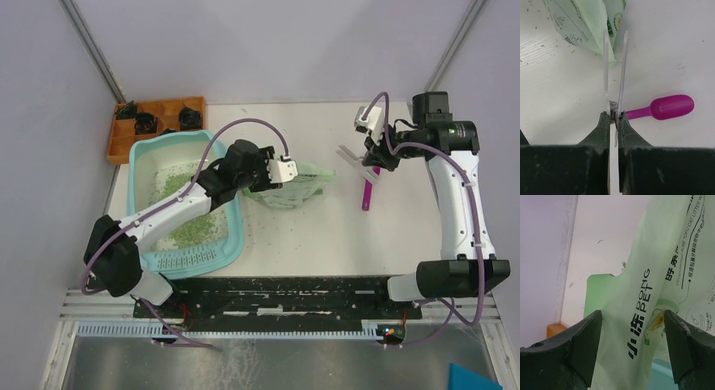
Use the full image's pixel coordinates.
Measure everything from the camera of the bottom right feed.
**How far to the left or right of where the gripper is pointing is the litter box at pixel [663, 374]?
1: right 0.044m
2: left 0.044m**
1

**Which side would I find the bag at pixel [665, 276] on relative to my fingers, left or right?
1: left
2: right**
2

